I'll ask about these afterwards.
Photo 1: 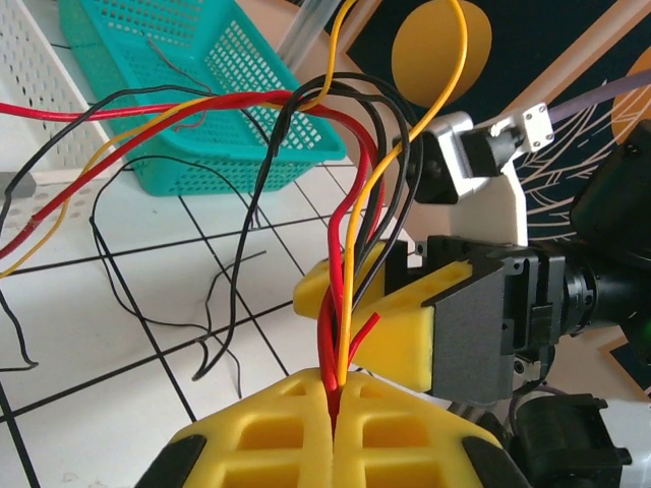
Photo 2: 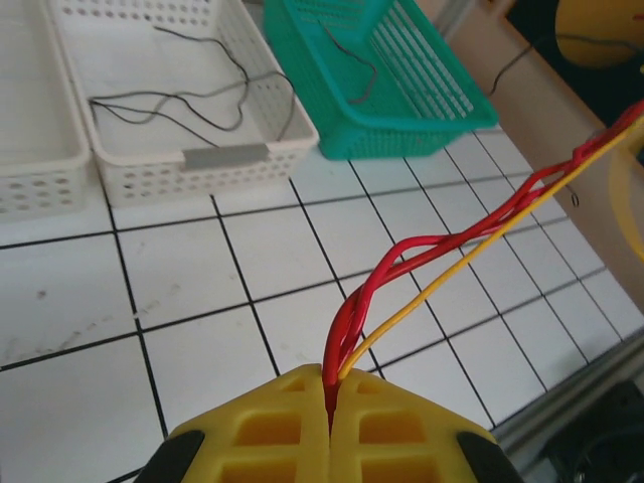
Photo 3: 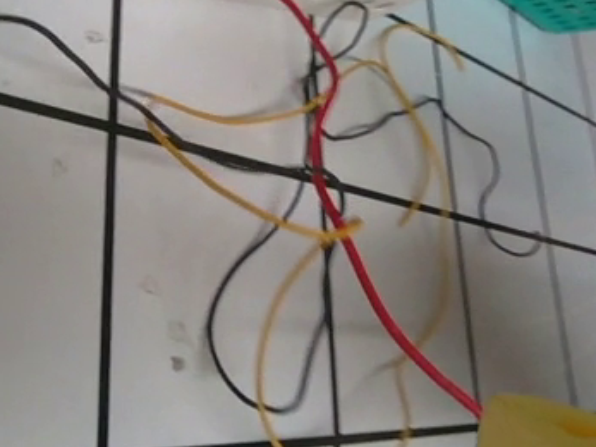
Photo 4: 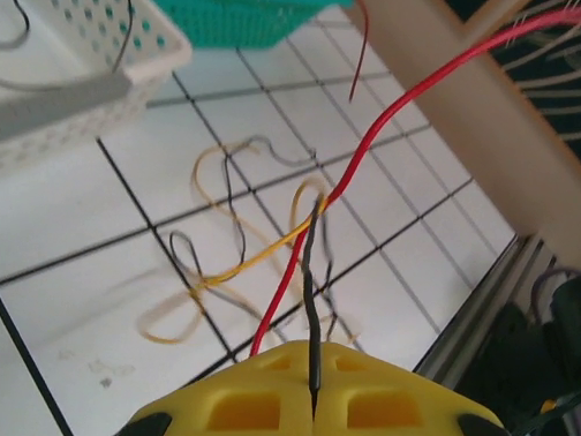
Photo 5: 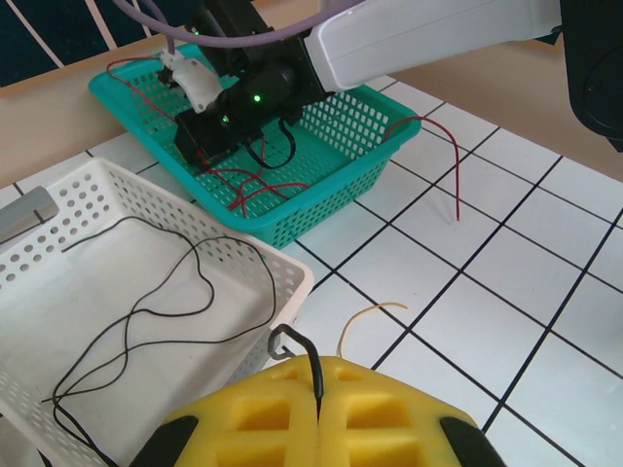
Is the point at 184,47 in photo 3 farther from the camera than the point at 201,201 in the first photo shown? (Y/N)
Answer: N.
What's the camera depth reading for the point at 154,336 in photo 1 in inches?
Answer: 13
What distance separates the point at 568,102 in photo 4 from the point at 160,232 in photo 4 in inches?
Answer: 23
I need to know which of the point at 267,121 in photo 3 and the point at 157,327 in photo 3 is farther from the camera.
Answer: point at 267,121 in photo 3
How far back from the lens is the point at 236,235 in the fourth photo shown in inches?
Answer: 14
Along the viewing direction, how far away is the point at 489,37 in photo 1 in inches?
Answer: 25
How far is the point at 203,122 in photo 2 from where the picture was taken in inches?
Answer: 19
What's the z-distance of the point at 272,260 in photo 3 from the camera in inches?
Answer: 10
